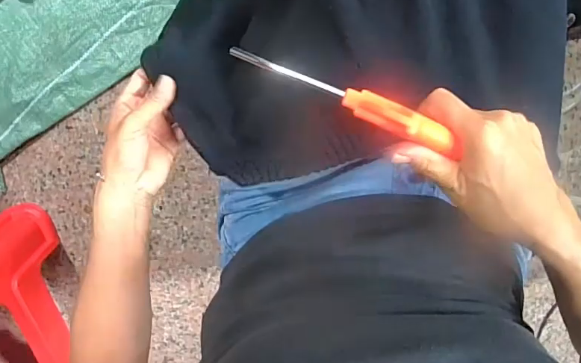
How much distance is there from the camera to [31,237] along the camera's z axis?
757mm

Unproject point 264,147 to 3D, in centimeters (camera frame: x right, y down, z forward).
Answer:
(-2.3, -3.0, 41.0)

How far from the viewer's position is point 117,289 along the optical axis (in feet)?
1.289

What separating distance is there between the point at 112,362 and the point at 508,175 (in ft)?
1.145

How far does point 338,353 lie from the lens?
0.815ft

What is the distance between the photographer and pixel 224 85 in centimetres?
43.3

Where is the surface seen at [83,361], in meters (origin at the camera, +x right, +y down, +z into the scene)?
(-0.178, 0.169, 0.361)

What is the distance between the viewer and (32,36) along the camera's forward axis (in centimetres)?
70.1

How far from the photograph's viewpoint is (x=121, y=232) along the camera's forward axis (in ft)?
1.327

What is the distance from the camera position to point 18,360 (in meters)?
0.927

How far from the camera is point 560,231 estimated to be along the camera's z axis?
0.908 feet

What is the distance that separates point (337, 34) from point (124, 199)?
241 mm

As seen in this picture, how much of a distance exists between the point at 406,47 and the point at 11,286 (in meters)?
0.709

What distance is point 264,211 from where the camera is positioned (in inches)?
16.66

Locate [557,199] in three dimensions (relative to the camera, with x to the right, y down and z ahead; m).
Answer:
(0.183, 0.019, 0.278)
